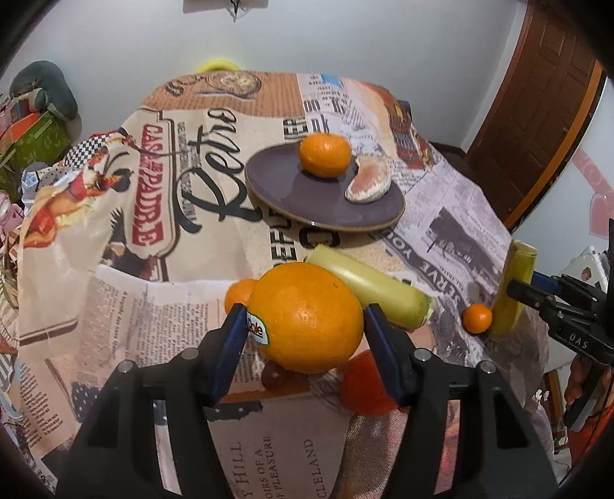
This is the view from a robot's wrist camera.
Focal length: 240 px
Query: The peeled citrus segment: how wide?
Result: Something like 1.8 inches.
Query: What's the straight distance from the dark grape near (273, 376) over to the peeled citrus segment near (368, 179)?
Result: Best guess: 9.4 inches.
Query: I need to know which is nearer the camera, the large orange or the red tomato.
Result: The closer one is the large orange.
